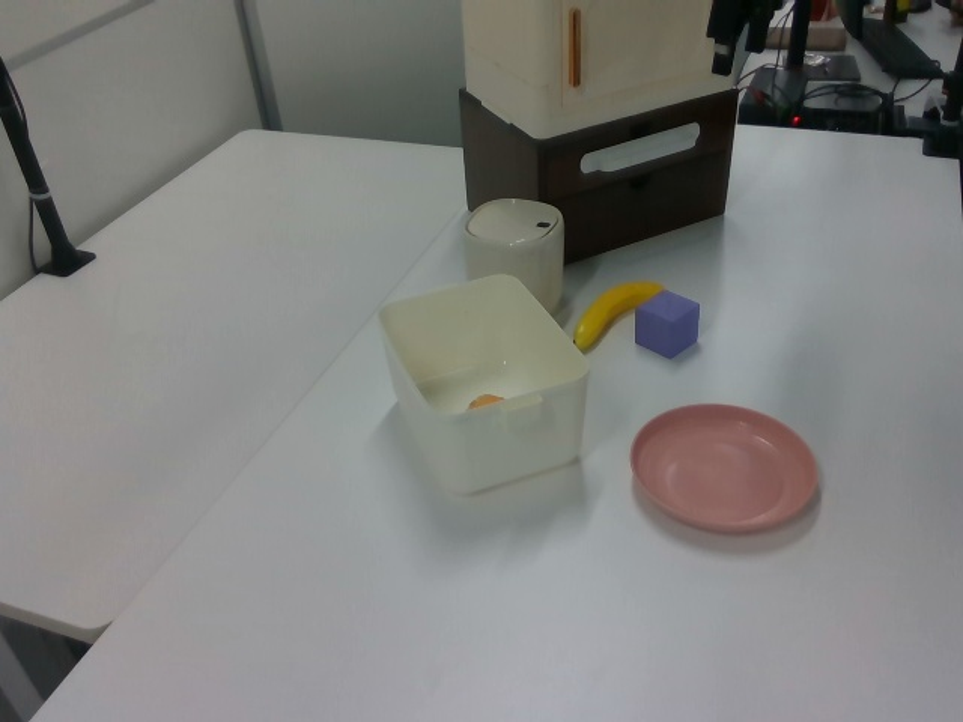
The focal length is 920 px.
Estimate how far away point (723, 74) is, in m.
1.039
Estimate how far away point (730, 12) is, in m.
0.977
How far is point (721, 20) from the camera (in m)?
1.013
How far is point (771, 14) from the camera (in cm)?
106.6
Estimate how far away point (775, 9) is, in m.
1.079
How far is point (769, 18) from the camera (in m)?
1.069
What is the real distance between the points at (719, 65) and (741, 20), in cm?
5.1
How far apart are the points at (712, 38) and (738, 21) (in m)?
0.035
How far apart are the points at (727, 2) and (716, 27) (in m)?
0.042
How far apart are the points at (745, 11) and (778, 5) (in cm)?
10.1
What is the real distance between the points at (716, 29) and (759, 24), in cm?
9.8
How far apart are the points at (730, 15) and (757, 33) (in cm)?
12.6
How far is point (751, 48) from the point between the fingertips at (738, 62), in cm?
4.3
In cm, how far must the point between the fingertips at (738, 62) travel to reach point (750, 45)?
4.4
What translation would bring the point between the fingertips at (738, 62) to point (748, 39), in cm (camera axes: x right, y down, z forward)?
1.9, -3.4, 2.3
